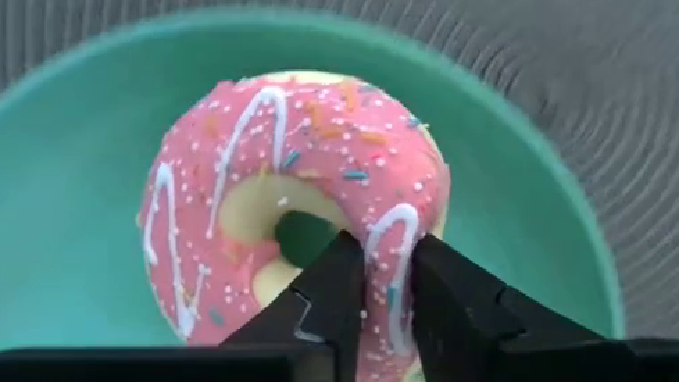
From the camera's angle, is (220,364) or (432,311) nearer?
(220,364)

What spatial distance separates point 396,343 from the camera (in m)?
0.097

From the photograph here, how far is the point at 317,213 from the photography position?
0.338ft

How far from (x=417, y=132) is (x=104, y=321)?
0.115 m

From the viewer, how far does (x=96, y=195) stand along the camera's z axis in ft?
0.456

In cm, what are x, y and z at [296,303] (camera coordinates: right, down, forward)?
(-0.7, 1.7, 7.1)

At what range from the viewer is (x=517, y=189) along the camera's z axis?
137mm

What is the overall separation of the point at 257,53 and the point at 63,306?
10.0cm

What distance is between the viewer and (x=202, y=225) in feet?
0.341

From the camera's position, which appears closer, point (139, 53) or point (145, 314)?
point (139, 53)

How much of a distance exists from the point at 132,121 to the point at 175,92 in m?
0.016

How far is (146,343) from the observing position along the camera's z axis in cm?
14.7

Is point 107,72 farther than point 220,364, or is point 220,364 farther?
point 107,72

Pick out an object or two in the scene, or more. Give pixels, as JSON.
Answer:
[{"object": "pink donut", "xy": [293, 213]}]

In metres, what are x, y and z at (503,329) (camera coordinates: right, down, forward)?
(0.023, 0.020, 0.063)

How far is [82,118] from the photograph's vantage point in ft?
0.432

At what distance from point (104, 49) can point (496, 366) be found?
0.407 feet

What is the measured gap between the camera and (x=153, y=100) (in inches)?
5.18
